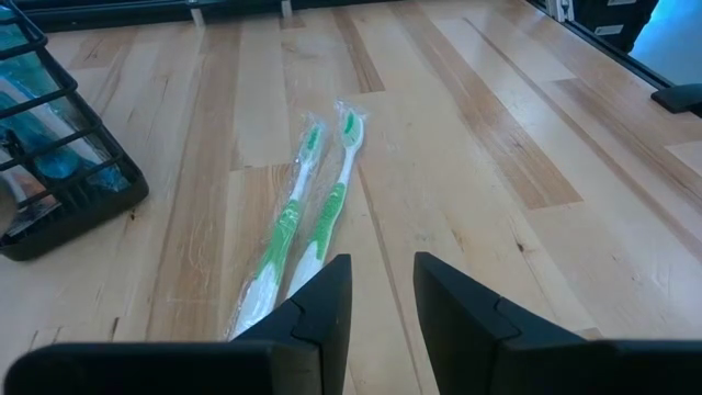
The camera is separated from the surface at (286,217) by 8.1 in.
In the depth comparison of the surface at (69,316) and the surface at (446,189), the closer one is the surface at (69,316).
Of the surface at (190,273) and the surface at (438,191), the lower depth value goes to the surface at (190,273).
The picture puts the surface at (478,212) at a depth of 8.5 in.
